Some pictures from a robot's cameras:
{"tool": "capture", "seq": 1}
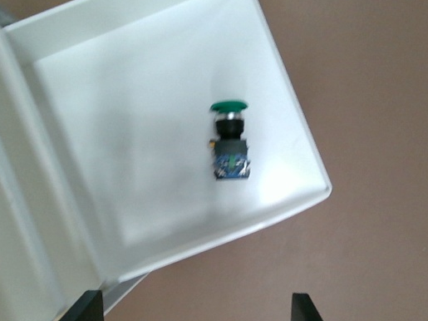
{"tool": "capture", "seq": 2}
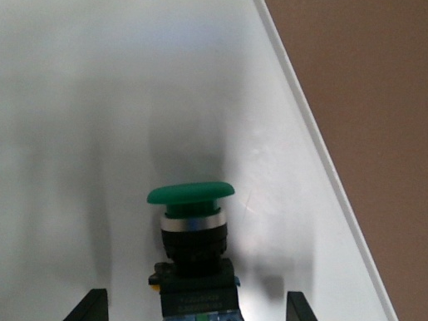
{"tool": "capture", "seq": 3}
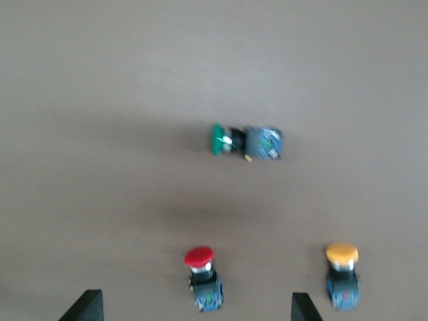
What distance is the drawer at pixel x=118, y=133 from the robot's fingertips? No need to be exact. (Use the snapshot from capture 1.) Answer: 24 centimeters
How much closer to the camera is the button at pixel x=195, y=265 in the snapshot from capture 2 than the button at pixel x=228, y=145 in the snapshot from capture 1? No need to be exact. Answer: 18 centimeters
